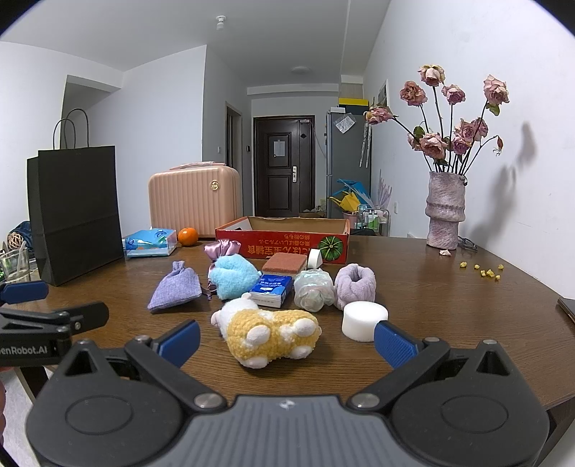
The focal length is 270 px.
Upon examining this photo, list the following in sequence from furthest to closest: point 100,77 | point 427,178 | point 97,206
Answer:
point 100,77, point 427,178, point 97,206

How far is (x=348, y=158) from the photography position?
3087 mm

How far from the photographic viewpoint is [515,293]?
41.3 cm

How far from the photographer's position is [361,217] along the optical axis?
2.346 metres

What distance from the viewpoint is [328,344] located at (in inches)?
12.55

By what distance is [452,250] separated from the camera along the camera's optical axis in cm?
72.9

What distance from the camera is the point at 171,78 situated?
2524 mm

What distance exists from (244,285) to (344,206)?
105.00 inches

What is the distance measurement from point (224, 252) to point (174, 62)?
3.407m

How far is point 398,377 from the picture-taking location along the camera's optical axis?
6.6 centimetres

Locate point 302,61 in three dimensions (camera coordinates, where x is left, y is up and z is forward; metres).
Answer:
(-0.200, 2.848, 3.073)

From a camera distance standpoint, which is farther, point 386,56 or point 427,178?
point 386,56

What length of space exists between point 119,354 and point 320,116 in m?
5.170

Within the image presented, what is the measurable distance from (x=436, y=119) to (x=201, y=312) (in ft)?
4.645

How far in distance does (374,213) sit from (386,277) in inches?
68.47

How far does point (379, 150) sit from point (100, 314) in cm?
290.2

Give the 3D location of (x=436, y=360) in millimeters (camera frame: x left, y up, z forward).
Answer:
(-48, -33, 72)

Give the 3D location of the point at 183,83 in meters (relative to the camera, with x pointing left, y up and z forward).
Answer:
(1.276, 2.134, 2.541)

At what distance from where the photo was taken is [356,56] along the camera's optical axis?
257.5 cm

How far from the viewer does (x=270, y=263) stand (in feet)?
1.706

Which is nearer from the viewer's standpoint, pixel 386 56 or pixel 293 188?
pixel 386 56

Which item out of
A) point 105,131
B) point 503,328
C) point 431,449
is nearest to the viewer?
point 431,449

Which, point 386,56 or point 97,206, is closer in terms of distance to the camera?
point 97,206
